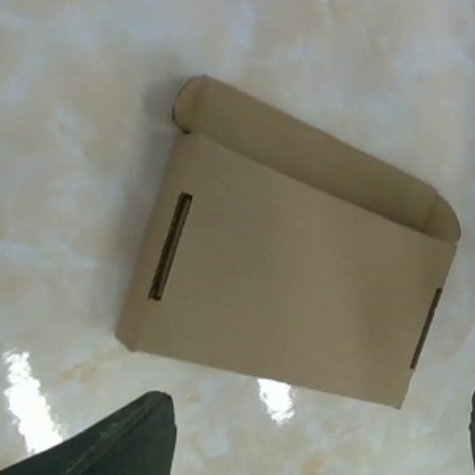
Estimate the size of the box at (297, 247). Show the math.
Actual size: about 11.0 cm
Endpoints: (264, 376), (326, 134)
Size in the image = sqrt((326 - 264)^2 + (376 - 134)^2) = 250 px
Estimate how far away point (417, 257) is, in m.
0.272
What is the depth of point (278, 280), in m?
0.241
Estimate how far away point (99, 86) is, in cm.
22.1
